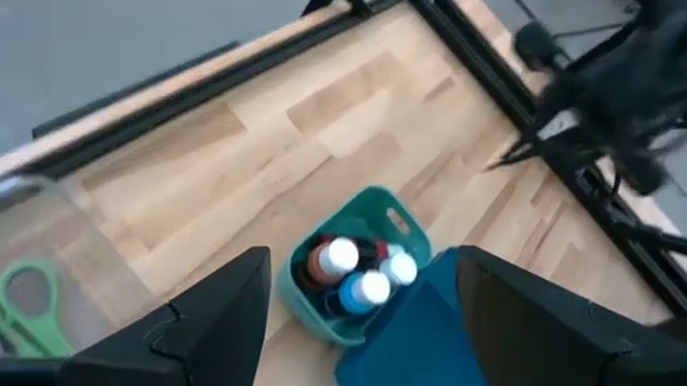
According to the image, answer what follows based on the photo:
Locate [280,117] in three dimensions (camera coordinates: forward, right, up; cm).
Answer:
(52.2, -7.4, 8.8)

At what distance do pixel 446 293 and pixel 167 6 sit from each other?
1.465 m

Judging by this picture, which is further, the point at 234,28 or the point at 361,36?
the point at 234,28

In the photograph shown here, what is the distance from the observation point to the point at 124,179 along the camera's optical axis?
0.412m

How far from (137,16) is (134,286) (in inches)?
54.07

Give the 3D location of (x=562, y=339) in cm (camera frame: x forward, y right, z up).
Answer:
(6.8, 3.2, -2.2)

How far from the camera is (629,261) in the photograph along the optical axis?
743 mm

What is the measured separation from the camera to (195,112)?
472mm

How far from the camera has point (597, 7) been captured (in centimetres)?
320.9

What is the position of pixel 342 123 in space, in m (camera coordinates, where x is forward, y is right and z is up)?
(0.564, -0.002, 0.087)

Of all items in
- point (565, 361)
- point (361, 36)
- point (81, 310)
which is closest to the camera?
point (565, 361)

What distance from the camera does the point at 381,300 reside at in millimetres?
378

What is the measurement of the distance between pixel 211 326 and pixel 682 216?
122.50 inches

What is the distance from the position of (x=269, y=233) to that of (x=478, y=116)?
406 mm

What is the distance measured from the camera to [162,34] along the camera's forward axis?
148.6cm

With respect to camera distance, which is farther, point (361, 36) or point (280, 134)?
point (361, 36)

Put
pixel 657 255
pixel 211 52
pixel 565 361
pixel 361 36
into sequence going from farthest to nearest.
pixel 211 52
pixel 657 255
pixel 361 36
pixel 565 361

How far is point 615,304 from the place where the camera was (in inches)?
27.01

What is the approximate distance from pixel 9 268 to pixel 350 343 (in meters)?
0.279

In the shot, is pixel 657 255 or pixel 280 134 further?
pixel 657 255

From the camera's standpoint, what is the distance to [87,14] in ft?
4.531

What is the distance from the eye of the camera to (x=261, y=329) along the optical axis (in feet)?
0.312

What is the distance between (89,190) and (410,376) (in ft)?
1.196
